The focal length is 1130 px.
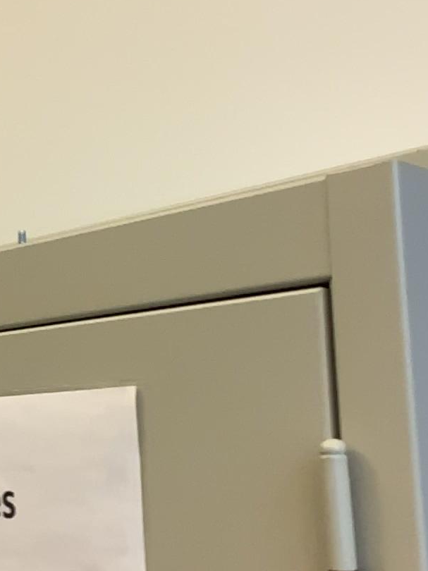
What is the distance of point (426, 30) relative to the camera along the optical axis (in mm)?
1005

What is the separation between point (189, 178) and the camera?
115 centimetres

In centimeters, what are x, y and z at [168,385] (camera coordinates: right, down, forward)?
(-2, 4, 46)

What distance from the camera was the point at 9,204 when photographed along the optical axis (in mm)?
1338

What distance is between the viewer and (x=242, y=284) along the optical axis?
44 cm

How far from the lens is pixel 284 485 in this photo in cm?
42

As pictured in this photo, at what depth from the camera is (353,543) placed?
1.32 ft

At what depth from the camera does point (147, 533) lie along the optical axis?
1.53ft

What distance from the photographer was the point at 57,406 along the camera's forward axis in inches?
19.7

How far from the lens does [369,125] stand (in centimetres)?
103

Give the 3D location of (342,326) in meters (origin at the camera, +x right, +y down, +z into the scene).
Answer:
(0.05, 0.01, 0.41)
